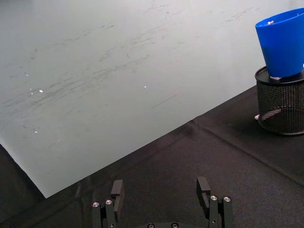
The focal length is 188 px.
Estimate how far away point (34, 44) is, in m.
0.56
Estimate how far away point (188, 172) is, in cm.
32.1
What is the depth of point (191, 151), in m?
0.37
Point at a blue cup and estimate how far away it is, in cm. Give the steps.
Position in the image: (280, 43)
Opposite edges: (278, 13), (296, 74)
Span in pixels = sqrt((296 - 278)^2 + (74 - 13)^2) = 64 px
Actual span: about 9.4 cm
Depth = focal length * actual span / span in pixels = 188 * 9.4 / 64 = 27.6 cm
